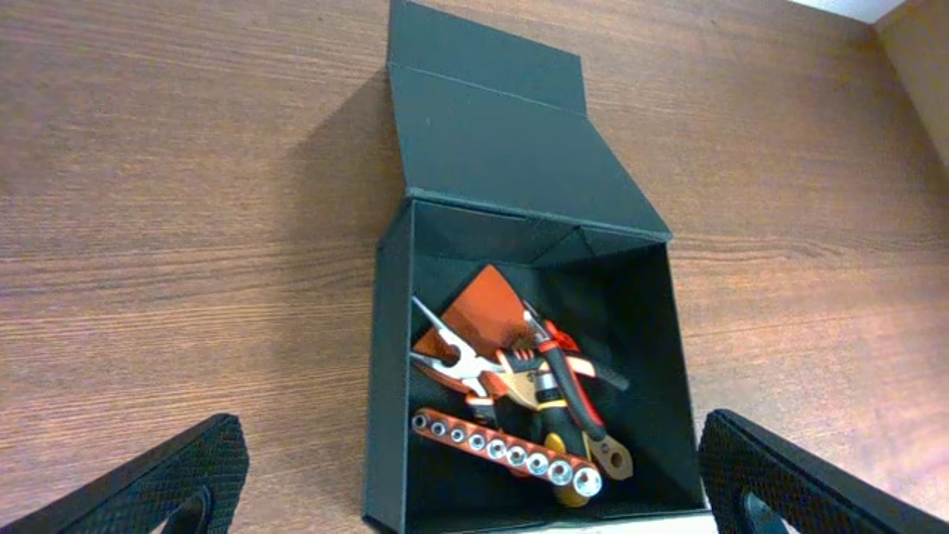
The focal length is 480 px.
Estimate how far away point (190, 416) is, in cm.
27.2
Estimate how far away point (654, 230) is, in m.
0.345
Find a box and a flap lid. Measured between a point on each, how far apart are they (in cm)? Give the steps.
Box: at (525, 200), depth: about 30.9 cm
Flap lid: at (506, 150), depth: about 35.1 cm
Gap in the image plane: about 4.4 cm
Depth gap = 35.1 - 30.9 = 4.2 cm
Distance = sqrt(gap in the image plane^2 + depth gap^2) = sqrt(4.4^2 + 4.2^2) = 6.1 cm
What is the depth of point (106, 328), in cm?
27.0
